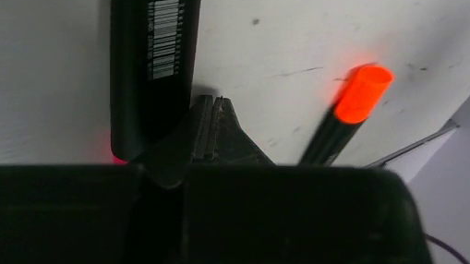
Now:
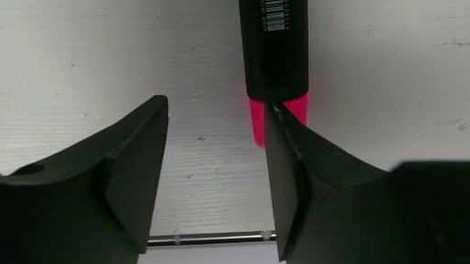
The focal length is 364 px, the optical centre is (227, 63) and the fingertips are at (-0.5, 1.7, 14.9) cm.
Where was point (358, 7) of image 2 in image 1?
[212, 45]
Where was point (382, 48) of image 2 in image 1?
[226, 84]
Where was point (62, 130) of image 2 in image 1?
out of view
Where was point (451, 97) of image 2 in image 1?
[270, 120]
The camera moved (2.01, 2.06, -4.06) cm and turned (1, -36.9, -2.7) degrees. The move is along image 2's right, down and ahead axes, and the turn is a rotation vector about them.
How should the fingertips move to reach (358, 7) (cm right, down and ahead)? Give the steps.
In image 1: (212, 45)
Lens distortion: small
Corrected for the turn = (212, 45) rotated by (-1, 36.9, 2.7) degrees = (478, 54)
Shift in x = 478 - 358 = 120 px
Pixels from centre = 478 - 227 = 251 px
Depth = (focal length × move right - pixels from centre × move ahead) / shift = (364 × 2.01 - 251 × (-4.06)) / 120 = (731.64 - (-1019.06)) / 120 = 1750.7 / 120 = 14.6 cm
Right of the camera = (x - centre x) × depth / focal length = (358 - 227) × 14.6 / 364 = 5.3 cm
Down from the camera = (y - centre y) × depth / focal length = (7 - 63) × 14.6 / 364 = -2.2 cm
Offset = (right, down, depth) - fingertips = (5.3, -2.2, 14.6) - (-0.5, 1.7, 14.9) = (5.8, -3.9, -0.3) cm
Would the fingertips close on that exact spot? no
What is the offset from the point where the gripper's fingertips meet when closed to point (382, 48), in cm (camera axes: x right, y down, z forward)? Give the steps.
In image 1: (226, 84)
Lens distortion: small
Corrected for the turn = (226, 84) rotated by (-1, 36.9, 2.7) degrees = (497, 103)
Shift in x = 497 - 382 = 115 px
Pixels from centre = 497 - 227 = 270 px
Depth = (focal length × move right - pixels from centre × move ahead) / shift = (364 × 2.01 - 270 × (-4.06)) / 115 = (731.64 - (-1096.2)) / 115 = 1827.84 / 115 = 15.9 cm
Right of the camera = (x - centre x) × depth / focal length = (382 - 227) × 15.9 / 364 = 6.8 cm
Down from the camera = (y - centre y) × depth / focal length = (48 - 63) × 15.9 / 364 = -0.7 cm
Offset = (right, down, depth) - fingertips = (6.8, -0.7, 15.9) - (-0.5, 1.7, 14.9) = (7.3, -2.4, 1.0) cm
Would the fingertips close on that exact spot? no
